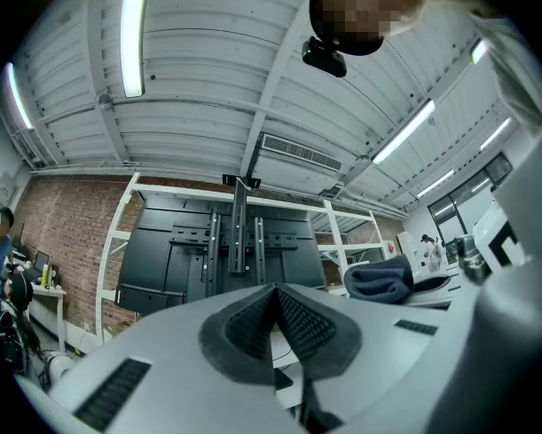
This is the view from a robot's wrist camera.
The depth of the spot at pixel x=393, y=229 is ten feet.
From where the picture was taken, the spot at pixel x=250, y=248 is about two feet away.
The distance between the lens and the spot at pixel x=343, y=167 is seven feet.
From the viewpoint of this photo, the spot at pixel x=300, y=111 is four feet away.
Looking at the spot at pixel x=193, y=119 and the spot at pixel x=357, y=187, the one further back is the spot at pixel x=357, y=187.
